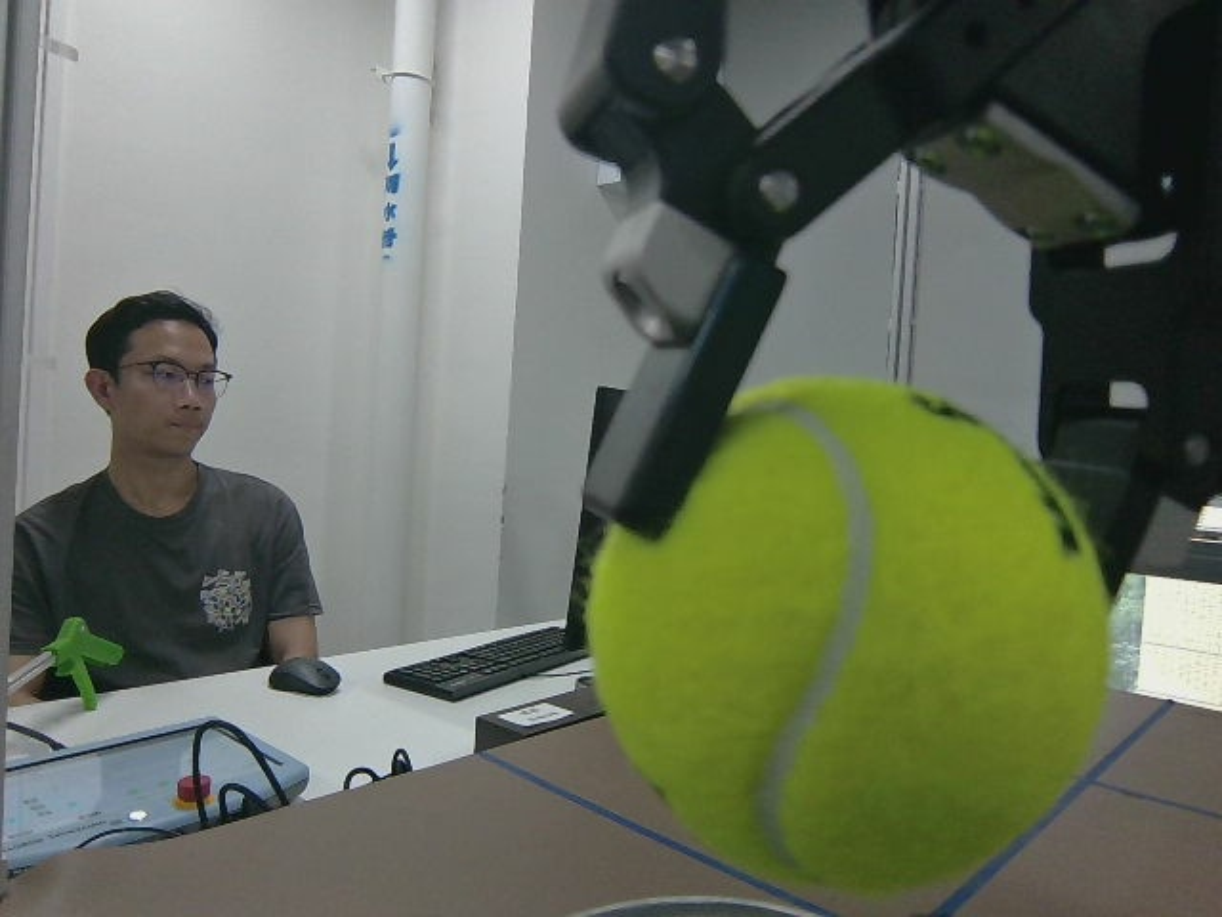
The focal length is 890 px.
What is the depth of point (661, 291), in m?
0.107
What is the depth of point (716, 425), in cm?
10.9
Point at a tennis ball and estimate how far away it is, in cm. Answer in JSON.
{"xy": [850, 660], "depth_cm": 10.1}
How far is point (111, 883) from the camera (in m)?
0.541
